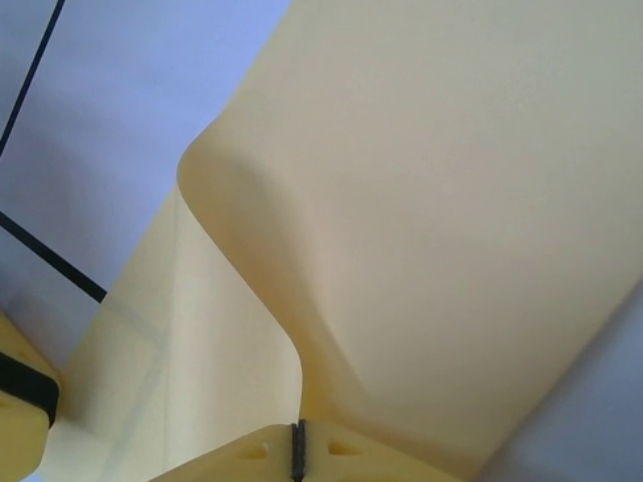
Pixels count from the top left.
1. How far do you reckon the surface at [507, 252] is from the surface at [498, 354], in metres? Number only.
0.018
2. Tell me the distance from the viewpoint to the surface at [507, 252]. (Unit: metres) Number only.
0.095
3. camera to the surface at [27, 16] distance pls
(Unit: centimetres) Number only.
17.6
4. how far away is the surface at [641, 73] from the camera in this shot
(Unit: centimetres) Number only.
9.2
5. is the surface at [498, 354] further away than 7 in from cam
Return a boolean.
false
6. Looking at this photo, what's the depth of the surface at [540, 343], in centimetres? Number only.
9.0
